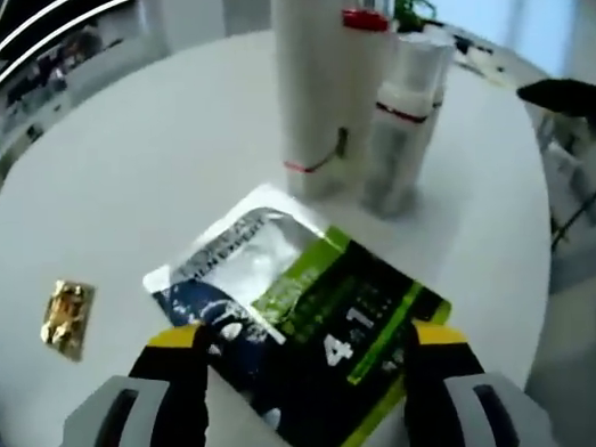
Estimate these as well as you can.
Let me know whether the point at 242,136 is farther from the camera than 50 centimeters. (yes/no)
No
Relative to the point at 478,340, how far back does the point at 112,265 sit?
About 3.8 centimeters
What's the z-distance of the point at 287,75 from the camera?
About 10.5 centimeters
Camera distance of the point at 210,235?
About 16.1 centimeters
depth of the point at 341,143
About 15.7 centimeters
